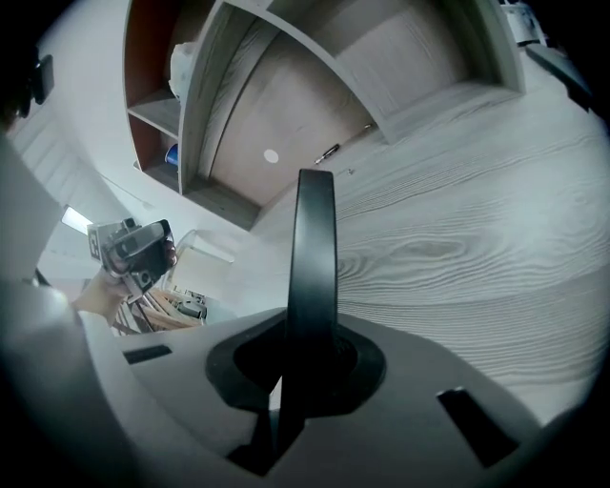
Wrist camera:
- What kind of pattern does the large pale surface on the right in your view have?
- It has a wood-grain pattern with wavy lines.
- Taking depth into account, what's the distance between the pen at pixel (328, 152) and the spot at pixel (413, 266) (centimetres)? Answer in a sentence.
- That's roughly 36.0 cm.
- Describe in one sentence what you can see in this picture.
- A wide-angle wrist view shows a dark gripper finger in front of a pale wood-grain surface and wooden shelving, with a pen lying by the shelving and a hand holding a device on the left.
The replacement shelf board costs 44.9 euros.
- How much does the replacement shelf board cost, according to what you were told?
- 44.9 euros
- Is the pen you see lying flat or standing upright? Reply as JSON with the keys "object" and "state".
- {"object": "pen", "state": "lying flat"}
